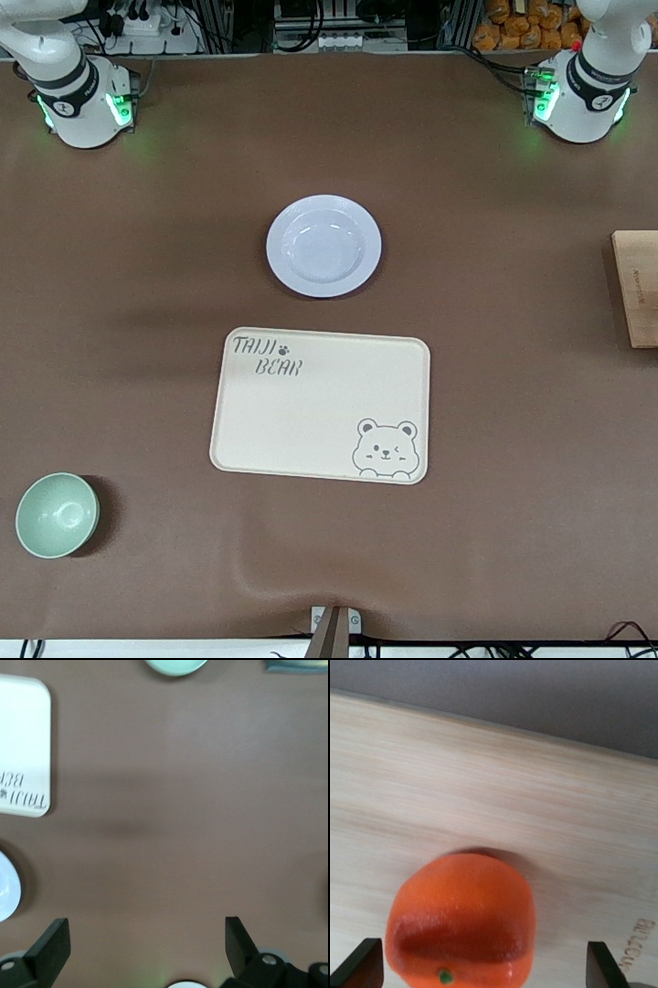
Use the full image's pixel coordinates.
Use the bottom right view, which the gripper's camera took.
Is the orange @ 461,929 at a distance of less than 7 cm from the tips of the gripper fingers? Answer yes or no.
yes
